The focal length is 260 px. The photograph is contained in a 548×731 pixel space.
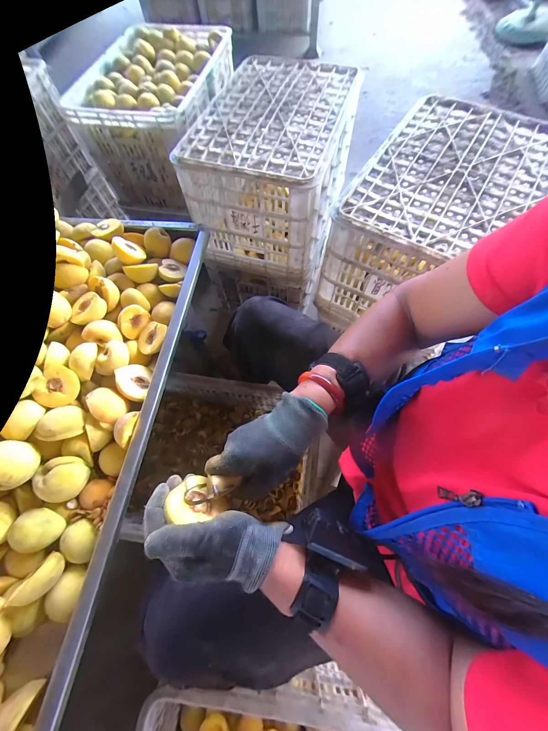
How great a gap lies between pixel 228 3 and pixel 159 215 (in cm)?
182.5

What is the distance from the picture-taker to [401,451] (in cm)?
28.5

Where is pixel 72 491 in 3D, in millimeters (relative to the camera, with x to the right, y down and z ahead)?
(-307, 193, 398)

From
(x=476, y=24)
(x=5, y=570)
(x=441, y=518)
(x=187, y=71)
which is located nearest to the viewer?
(x=441, y=518)

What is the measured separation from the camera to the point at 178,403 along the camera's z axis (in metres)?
0.77

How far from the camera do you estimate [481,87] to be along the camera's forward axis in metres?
1.40

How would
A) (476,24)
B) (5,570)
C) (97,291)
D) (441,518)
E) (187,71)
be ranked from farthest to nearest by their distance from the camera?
(476,24), (187,71), (97,291), (5,570), (441,518)

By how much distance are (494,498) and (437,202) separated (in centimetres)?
53.1

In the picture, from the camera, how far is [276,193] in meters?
0.56

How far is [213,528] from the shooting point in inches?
8.99

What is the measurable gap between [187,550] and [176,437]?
554 millimetres

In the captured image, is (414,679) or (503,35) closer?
(414,679)

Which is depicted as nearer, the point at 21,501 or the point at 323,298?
the point at 21,501

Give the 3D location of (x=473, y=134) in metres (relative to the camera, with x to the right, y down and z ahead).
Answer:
(0.423, -0.491, 0.553)

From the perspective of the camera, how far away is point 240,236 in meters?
0.69

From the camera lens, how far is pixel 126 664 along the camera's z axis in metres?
0.72

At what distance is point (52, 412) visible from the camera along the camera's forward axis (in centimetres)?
39.9

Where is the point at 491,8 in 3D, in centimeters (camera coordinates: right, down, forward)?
(122.1, -200.0, 146.3)

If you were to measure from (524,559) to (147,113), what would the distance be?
1013mm

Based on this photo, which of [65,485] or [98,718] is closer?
[65,485]

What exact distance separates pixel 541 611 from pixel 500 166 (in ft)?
2.37

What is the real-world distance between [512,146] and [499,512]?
73.1 centimetres

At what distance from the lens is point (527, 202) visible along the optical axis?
0.48 m
